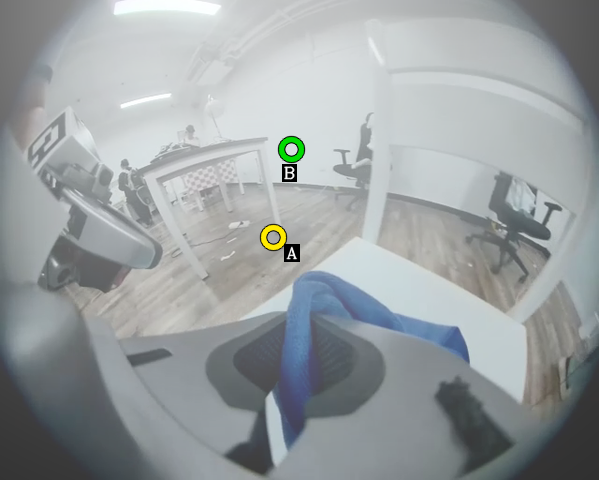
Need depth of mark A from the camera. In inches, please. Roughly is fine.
47 inches

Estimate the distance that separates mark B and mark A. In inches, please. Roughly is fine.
74 inches

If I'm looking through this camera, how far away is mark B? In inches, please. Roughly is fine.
87 inches

